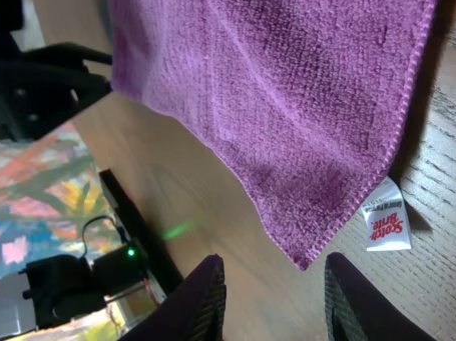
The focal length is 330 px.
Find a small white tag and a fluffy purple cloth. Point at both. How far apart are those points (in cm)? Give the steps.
Small white tag: at (384, 205), depth ≈ 13.7 cm
Fluffy purple cloth: at (275, 61), depth ≈ 14.4 cm
Difference across the image ≈ 7.8 cm
Depth difference = 14.4 − 13.7 = 0.7 cm
Straight-line distance = √(difference across the image² + depth difference²) = √(7.8² + 0.7²) = 7.8 cm
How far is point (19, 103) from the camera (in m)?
0.253
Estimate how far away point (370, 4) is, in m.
0.112
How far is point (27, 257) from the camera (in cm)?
127.4
